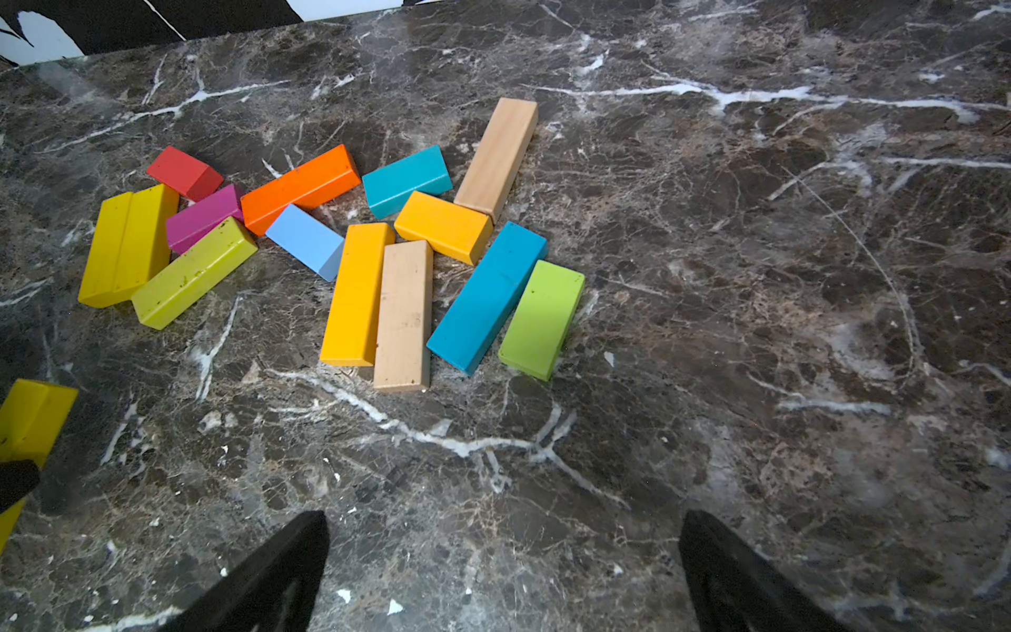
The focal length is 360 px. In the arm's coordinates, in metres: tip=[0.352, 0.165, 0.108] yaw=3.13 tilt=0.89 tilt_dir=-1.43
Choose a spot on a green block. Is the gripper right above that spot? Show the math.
Green block: at (538, 327)
Where the gripper would land: (536, 509)
Offset right in the picture ≈ 0.006 m
Offset up in the picture ≈ 0.086 m
Picture right, in the arm's axes = (cos(yaw), sin(yaw)) = (cos(3.13), sin(3.13)) = (-1.000, 0.012)
Picture up, in the arm's axes = (-sin(yaw), cos(yaw)) = (-0.012, -1.000)
Move = offset right · picture right + offset up · picture up = 0.006 · (-1.000, 0.012) + 0.086 · (-0.012, -1.000) = (-0.007, -0.086) m
New position = tip + move = (0.352, 0.165) + (-0.007, -0.086) = (0.345, 0.079) m
Distance to move = √((-0.007)² + (-0.086)²) = 0.086 m
Lined up (within 0.02 m)? 0.086 ≥ 0.02, so no
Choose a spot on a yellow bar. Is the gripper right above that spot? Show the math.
Yellow bar: at (349, 338)
Where the gripper would land: (536, 509)
Offset right in the picture ≈ -0.109 m
Offset up in the picture ≈ 0.087 m
Picture right, in the arm's axes = (cos(yaw), sin(yaw)) = (cos(3.13), sin(3.13)) = (-1.000, 0.012)
Picture up, in the arm's axes = (-sin(yaw), cos(yaw)) = (-0.012, -1.000)
Move = offset right · picture right + offset up · picture up = -0.109 · (-1.000, 0.012) + 0.087 · (-0.012, -1.000) = (0.108, -0.088) m
New position = tip + move = (0.352, 0.165) + (0.108, -0.088) = (0.460, 0.077) m
Distance to move = √(0.108² + (-0.088)²) = 0.139 m
Lined up (within 0.02 m)? 0.139 ≥ 0.02, so no
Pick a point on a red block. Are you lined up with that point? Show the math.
Red block: at (177, 169)
Where the gripper would land: (536, 509)
Offset right in the picture ≈ -0.294 m
Offset up in the picture ≈ 0.238 m
Picture right, in the arm's axes = (cos(yaw), sin(yaw)) = (cos(3.13), sin(3.13)) = (-1.000, 0.012)
Picture up, in the arm's axes = (-sin(yaw), cos(yaw)) = (-0.012, -1.000)
Move = offset right · picture right + offset up · picture up = -0.294 · (-1.000, 0.012) + 0.238 · (-0.012, -1.000) = (0.291, -0.242) m
New position = tip + move = (0.352, 0.165) + (0.291, -0.242) = (0.643, -0.077) m
Distance to move = √(0.291² + (-0.242)²) = 0.378 m
Lined up (within 0.02 m)? 0.378 ≥ 0.02, so no
